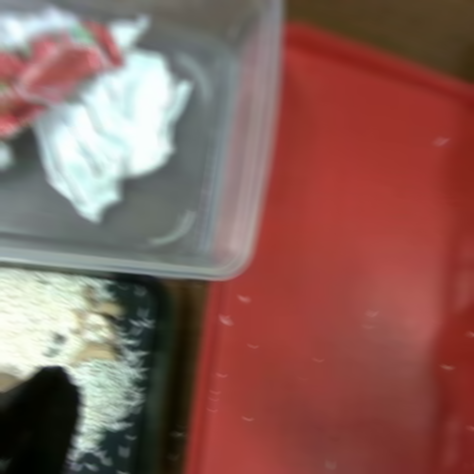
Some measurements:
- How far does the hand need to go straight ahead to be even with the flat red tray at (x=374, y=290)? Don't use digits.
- Twenty-five centimetres
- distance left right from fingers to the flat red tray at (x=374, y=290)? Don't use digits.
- Eight centimetres right
